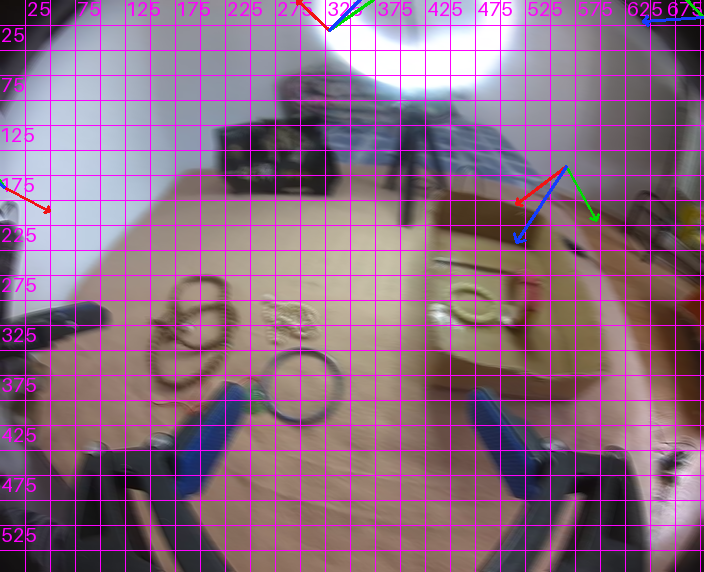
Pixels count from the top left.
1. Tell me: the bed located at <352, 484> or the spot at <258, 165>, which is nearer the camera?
The bed located at <352, 484>
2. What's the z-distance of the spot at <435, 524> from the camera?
Approximately 143 mm
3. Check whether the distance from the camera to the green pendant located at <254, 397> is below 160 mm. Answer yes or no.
No
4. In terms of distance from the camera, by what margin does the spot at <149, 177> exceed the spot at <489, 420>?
Approximately 385 mm
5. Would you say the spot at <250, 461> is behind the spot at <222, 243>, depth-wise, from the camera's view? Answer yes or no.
No
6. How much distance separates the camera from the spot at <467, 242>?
Approximately 342 mm
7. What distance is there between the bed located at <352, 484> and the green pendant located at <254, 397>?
Approximately 110 mm
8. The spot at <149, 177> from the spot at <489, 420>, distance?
Approximately 768 mm
